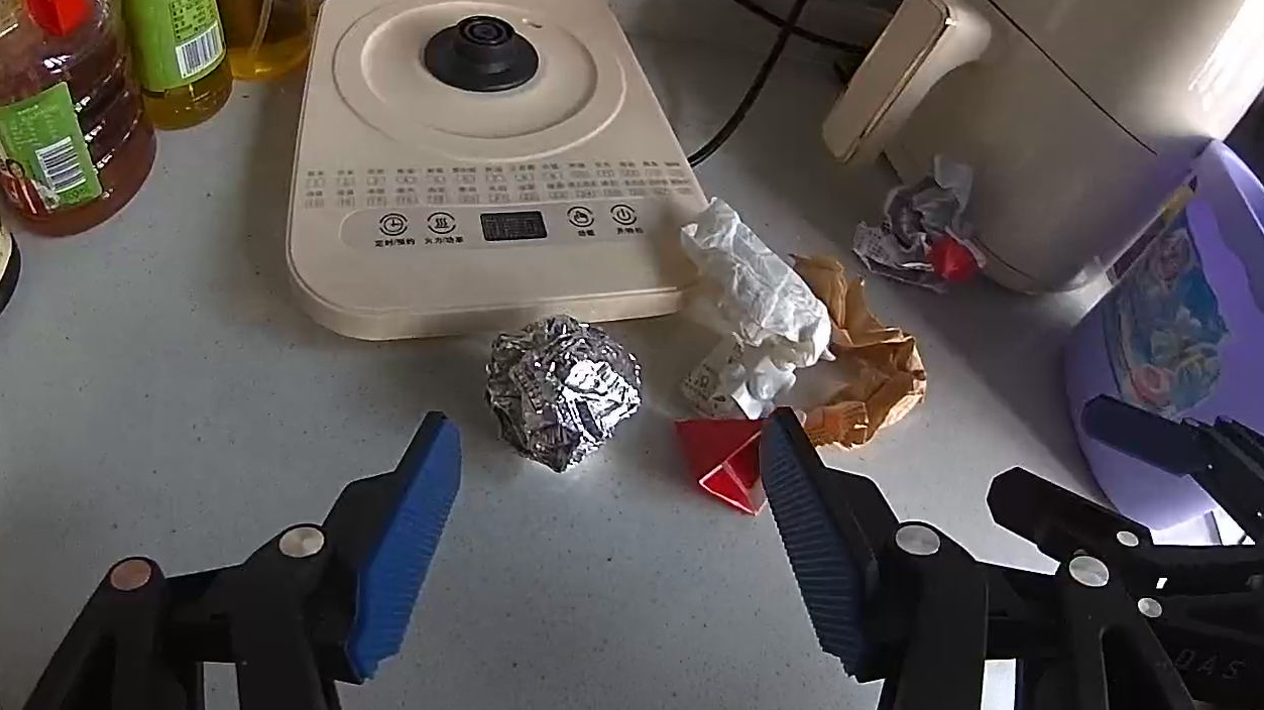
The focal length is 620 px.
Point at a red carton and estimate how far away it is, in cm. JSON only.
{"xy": [724, 461], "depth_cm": 21.3}
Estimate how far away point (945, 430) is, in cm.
25.5
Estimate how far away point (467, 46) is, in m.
0.27
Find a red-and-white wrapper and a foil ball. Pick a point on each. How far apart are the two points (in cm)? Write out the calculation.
Red-and-white wrapper: pixel (921, 234), depth ≈ 27.1 cm
Foil ball: pixel (563, 392), depth ≈ 17.9 cm
Difference in the image plane ≈ 17.2 cm
Depth difference = 27.1 - 17.9 = 9.2 cm
Straight-line distance = √(difference in the image plane² + depth difference²) = √(17.2² + 9.2²) = 19.5 cm
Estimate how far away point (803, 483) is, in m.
0.09
